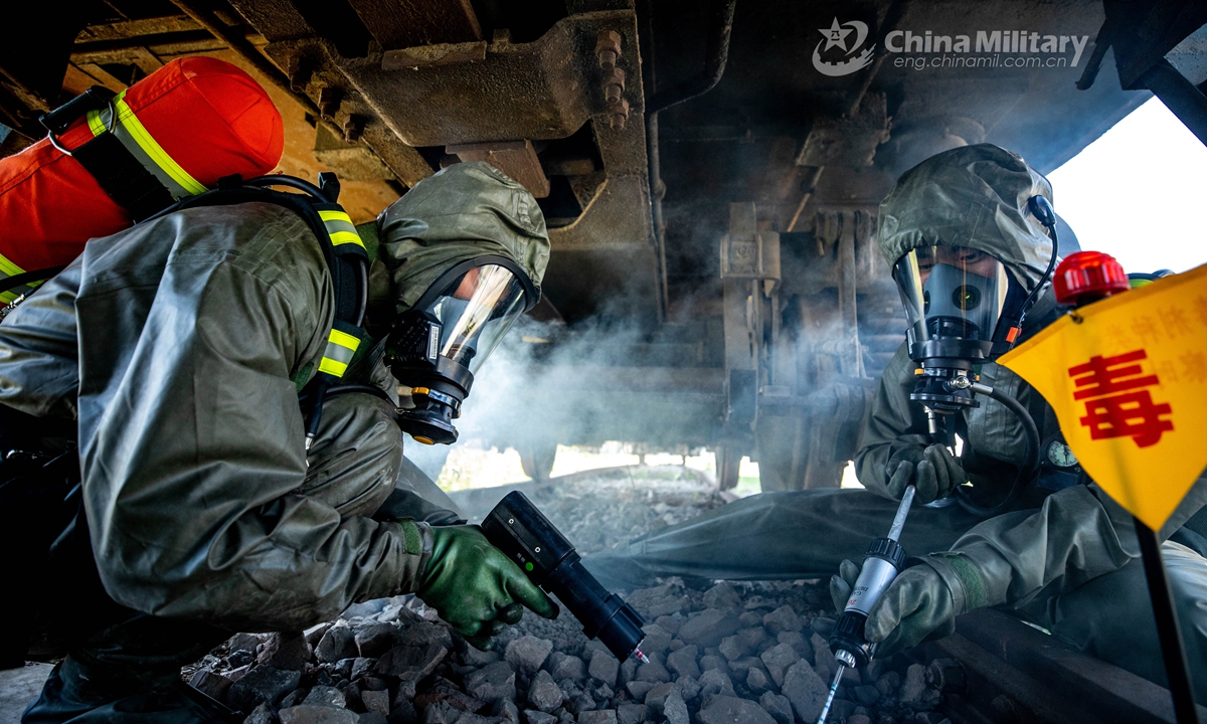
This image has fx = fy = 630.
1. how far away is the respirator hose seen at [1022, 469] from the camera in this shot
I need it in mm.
890 mm
